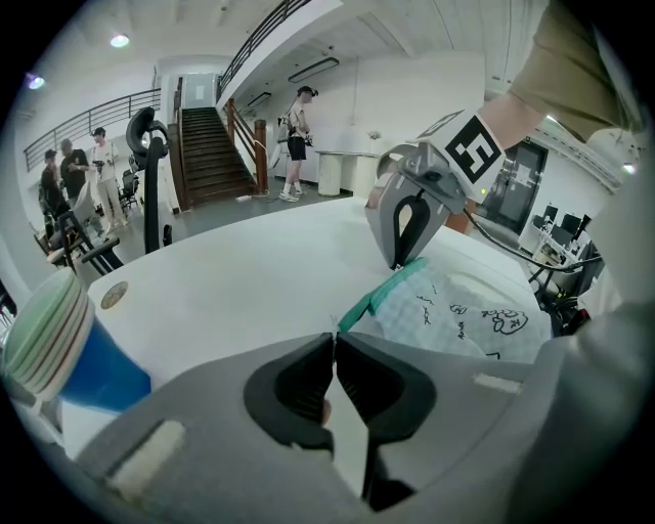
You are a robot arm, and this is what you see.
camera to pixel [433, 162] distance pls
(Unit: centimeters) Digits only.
11.6
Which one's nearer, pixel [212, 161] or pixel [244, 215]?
pixel [244, 215]
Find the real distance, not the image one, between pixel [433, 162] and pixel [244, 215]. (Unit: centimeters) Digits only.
200.0
